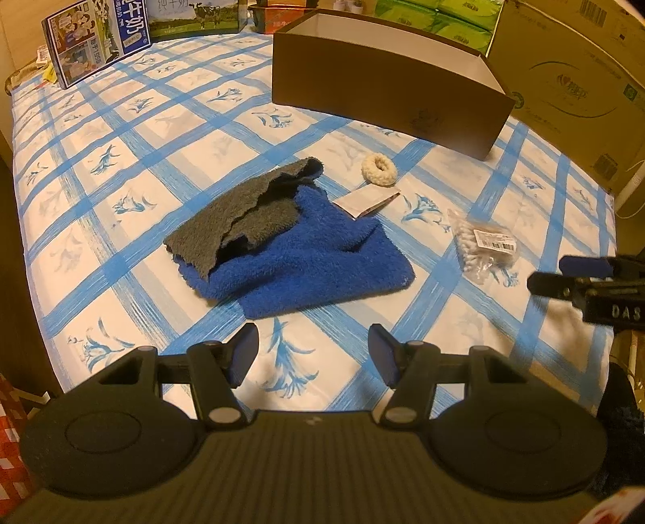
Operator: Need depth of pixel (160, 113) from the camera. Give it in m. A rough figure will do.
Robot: Approx. 0.39 meters.
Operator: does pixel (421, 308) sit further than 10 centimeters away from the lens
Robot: Yes.
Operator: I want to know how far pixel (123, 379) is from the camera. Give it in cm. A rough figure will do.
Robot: Approx. 7 centimeters.
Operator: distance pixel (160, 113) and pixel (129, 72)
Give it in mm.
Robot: Approx. 286 millimeters.
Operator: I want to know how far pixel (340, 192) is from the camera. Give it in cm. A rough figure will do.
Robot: Approx. 32 centimeters.
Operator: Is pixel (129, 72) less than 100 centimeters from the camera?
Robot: Yes.
